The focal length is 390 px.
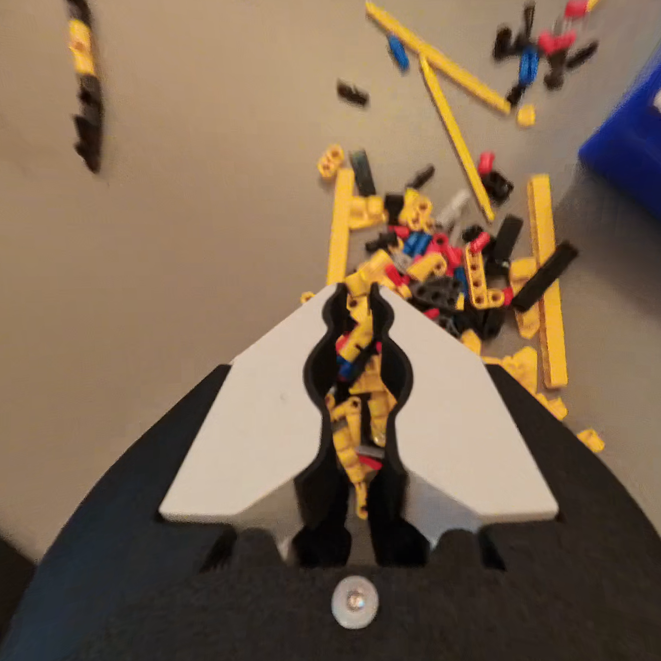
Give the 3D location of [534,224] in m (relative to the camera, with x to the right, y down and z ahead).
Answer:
(0.101, -0.052, 0.184)

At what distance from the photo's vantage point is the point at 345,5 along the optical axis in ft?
0.645

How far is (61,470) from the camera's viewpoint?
0.664ft

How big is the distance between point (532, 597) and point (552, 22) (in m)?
0.253

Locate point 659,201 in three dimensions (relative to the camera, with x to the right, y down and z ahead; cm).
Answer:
(14.1, -5.5, 15.6)

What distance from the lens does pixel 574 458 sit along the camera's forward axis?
0.225 ft

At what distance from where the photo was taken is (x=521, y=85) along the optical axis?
7.22 inches

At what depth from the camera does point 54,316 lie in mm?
203

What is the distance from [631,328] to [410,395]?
0.550ft

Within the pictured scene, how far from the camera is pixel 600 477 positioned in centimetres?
6.5

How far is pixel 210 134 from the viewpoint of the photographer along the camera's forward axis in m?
0.200

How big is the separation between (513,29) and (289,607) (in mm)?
254

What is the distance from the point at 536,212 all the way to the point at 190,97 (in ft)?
0.582

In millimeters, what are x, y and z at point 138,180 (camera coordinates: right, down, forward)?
(-91, -73, 202)

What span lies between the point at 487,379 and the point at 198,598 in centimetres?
6.8

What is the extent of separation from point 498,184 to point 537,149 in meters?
0.031

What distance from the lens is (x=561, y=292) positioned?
187 millimetres

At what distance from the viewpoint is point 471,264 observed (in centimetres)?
18.3
